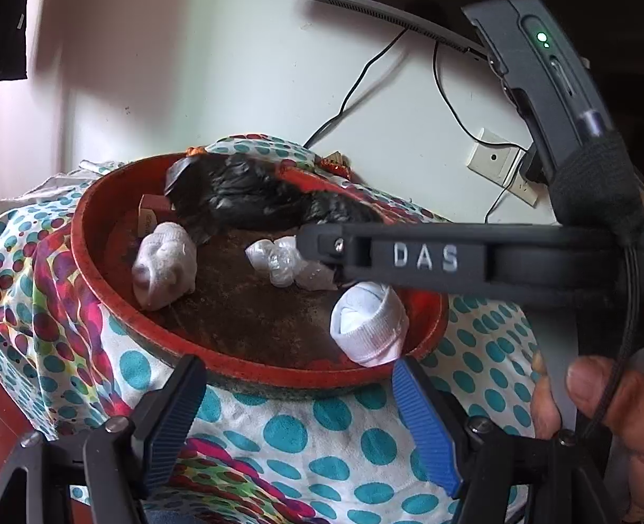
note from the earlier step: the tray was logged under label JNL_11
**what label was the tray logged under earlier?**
JNL_11

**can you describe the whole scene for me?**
a gripper is held in front of a round, red-rimmed tray that sits on a colourful dotted cloth. the tray holds some bundled white fabric, crumpled clear plastic and black plastic. behind it is a pale wall with a socket and some black cables, and a hand shows at the right edge.

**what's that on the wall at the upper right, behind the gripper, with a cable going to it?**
it's a white wall socket panel.

**How far is the dotted cloth seen at (x=304, y=440) from me, looking through this camera?**
About 164 mm.

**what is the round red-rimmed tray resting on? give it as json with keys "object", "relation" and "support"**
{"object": "round red-rimmed tray", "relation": "on", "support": "dotted cloth"}

